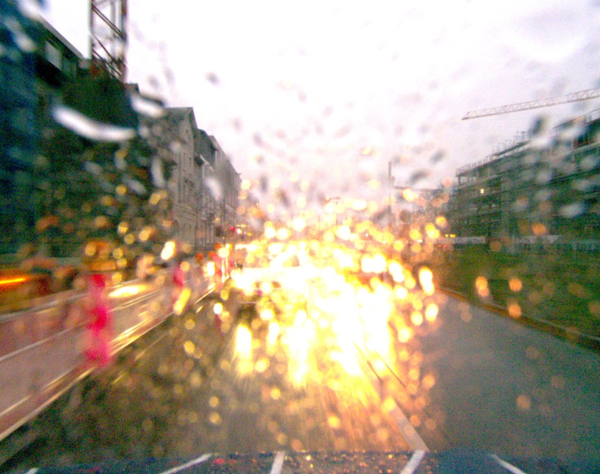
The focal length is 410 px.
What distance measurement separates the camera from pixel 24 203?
12.3m

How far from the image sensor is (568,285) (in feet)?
47.6

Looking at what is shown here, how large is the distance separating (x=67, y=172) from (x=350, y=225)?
59.0 meters

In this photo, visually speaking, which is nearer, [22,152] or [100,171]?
[100,171]

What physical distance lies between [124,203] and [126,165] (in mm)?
937

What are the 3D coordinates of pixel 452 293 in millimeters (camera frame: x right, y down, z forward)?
(4112, 1543, 11454)

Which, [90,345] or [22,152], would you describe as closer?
[90,345]

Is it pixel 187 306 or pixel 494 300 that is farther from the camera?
pixel 494 300

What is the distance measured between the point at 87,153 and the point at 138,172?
119cm

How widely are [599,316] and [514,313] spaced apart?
1584 millimetres

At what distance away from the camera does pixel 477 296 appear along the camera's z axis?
35.9 ft

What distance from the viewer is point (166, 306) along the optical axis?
800 centimetres

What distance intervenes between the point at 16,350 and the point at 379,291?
54.0ft

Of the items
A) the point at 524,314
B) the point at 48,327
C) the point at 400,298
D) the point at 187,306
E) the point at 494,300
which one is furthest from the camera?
the point at 400,298

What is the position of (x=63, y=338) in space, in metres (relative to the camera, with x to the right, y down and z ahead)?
(-2.42, 1.03, 4.04)

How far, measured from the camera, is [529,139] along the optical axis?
255 ft

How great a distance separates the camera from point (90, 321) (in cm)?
428

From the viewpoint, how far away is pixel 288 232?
942cm

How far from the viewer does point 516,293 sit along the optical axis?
11.7 metres

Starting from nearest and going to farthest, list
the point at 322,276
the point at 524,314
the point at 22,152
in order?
the point at 524,314 < the point at 22,152 < the point at 322,276

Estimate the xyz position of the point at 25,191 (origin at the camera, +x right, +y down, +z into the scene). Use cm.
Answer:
(-1032, -170, 1496)

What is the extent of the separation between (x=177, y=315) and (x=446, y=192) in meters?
22.9

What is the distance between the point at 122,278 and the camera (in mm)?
9379
